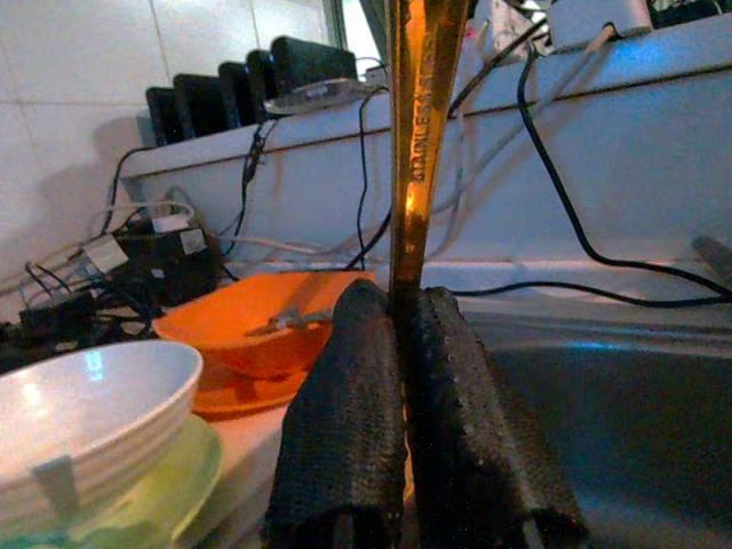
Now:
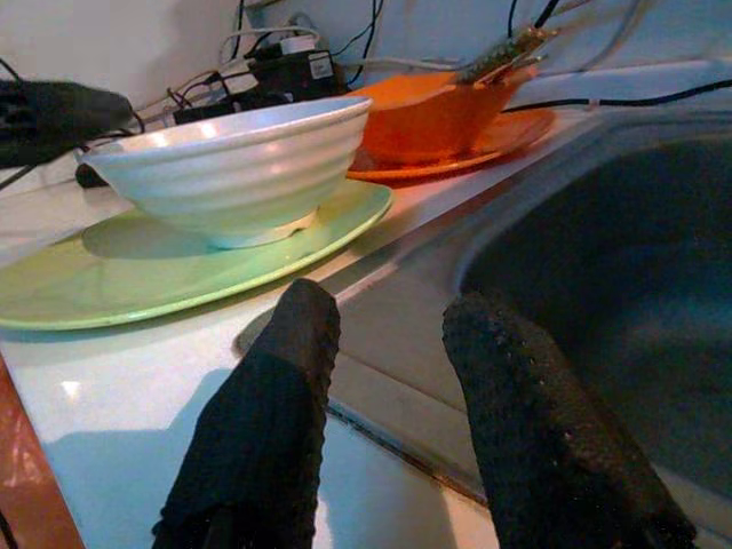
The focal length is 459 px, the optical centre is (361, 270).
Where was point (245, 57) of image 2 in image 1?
[115, 234]
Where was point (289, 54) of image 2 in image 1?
[161, 232]
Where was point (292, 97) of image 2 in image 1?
[162, 276]
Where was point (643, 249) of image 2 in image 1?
hidden
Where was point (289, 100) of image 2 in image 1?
[160, 276]
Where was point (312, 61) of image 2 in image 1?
[184, 237]
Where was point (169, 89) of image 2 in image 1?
[28, 264]
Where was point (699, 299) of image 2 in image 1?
hidden
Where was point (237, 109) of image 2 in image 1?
[98, 297]
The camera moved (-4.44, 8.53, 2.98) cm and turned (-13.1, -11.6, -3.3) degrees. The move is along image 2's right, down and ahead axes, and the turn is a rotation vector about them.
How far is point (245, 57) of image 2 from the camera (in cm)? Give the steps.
Same point in image 1: (115, 234)
Lens distortion: small
Without the rotation = (115, 234) rotated by (13.1, 11.6, 3.3) degrees = (221, 121)
Shift in y = 121 - 57 = 64 px
Pixels from centre = 121 - 270 = -149 px
Depth = (focal length * move down - pixels from centre * move ahead) / shift = (459 * 8.53 - (-149) * 2.98) / 64 = (3915.27 - (-444.02)) / 64 = 4359.29 / 64 = 68.1 cm
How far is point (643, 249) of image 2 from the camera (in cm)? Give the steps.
Same point in image 1: hidden, so can't triangulate
Estimated depth ≈ 35.8 cm
